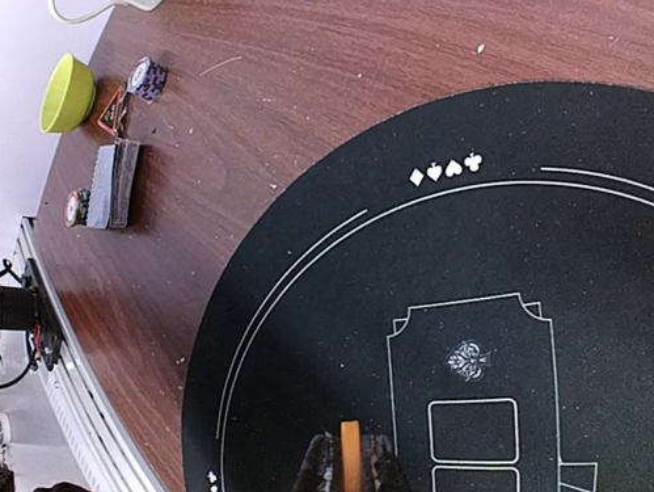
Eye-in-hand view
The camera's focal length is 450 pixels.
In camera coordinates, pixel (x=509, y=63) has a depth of 20.7 centimeters.
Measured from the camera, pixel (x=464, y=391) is 20.4 centimeters away.
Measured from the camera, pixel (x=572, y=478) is 16.6 centimeters away.
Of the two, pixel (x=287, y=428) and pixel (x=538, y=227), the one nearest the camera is pixel (x=538, y=227).
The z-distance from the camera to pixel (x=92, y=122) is 51.6 centimeters.
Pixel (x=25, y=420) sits 59.8 centimeters from the camera.
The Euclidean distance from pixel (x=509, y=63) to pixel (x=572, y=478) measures 21.0 centimeters.
